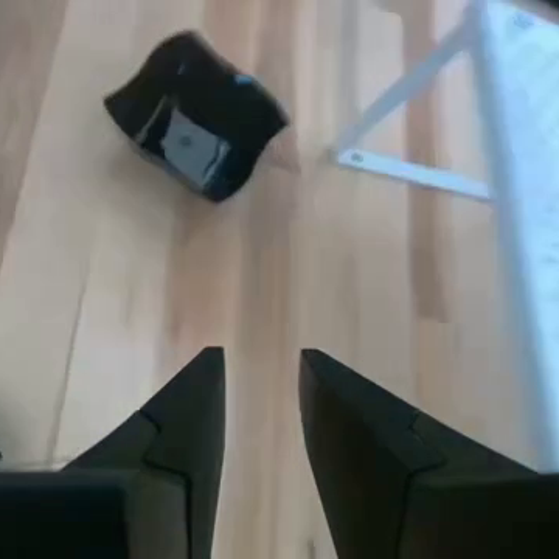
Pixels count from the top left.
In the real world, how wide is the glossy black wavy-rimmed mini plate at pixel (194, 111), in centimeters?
~8.3cm
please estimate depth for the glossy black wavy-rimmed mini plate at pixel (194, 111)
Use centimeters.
~30.0cm
